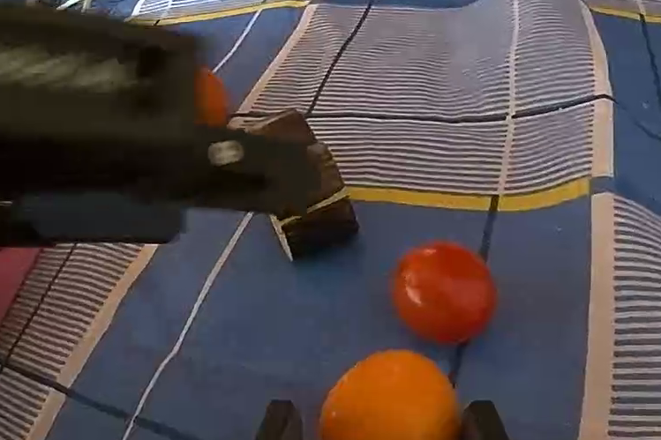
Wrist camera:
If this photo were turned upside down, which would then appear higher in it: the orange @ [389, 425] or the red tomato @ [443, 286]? the orange
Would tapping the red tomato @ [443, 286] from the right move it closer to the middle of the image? yes
